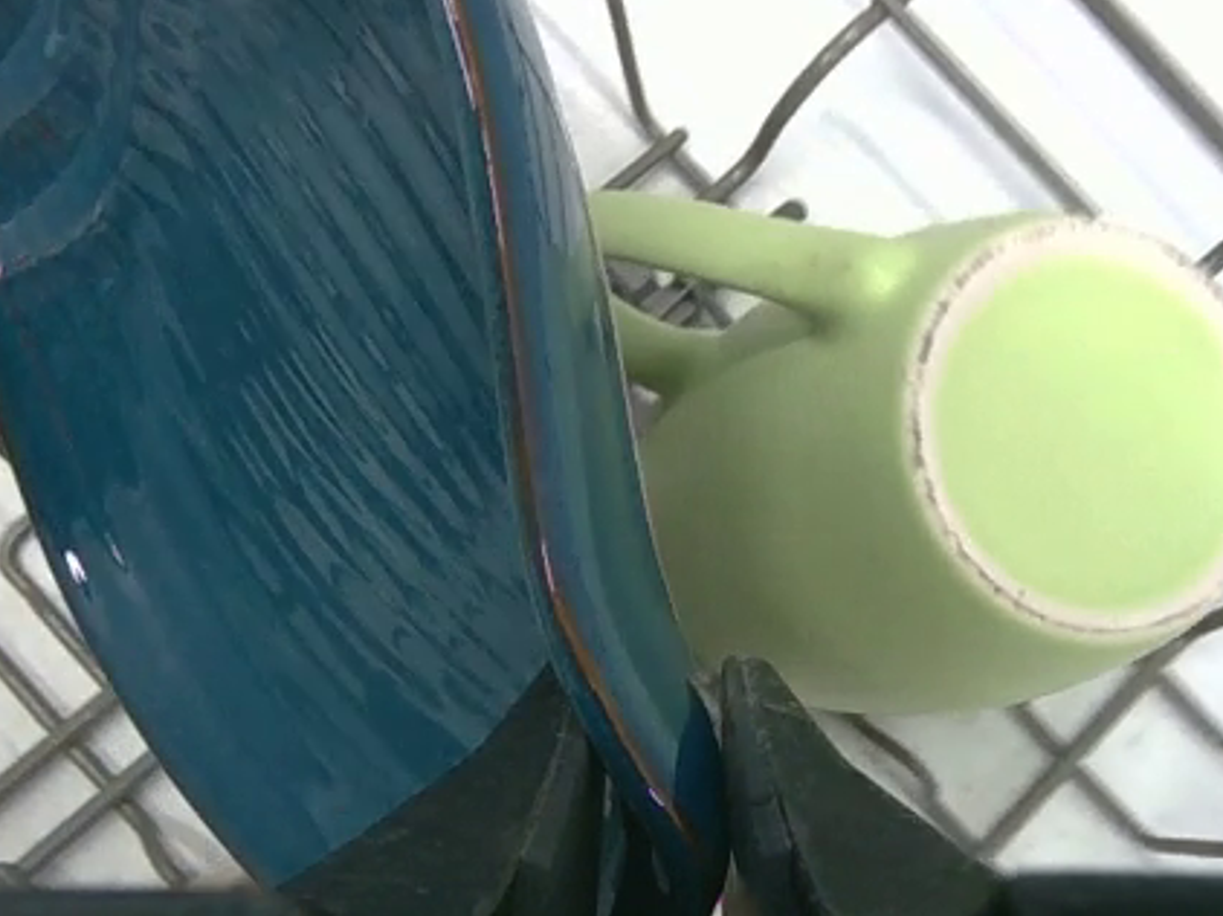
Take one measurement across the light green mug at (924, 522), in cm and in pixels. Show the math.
True span ≈ 6.9 cm
Edge pixels: (915, 711), (940, 227)
Apparent span = √((940 − 915)² + (711 − 227)²) = 485 px
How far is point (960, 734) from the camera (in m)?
0.266
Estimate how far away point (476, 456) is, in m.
0.154
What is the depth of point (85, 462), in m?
0.194
